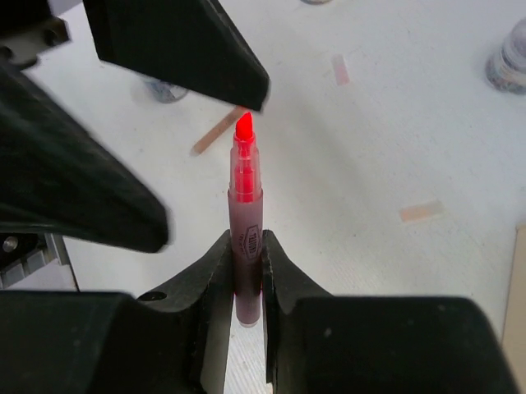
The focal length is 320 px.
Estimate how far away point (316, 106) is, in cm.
38.5
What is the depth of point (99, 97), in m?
0.454
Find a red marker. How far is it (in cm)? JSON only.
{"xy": [245, 193], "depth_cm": 9.7}
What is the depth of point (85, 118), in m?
0.447
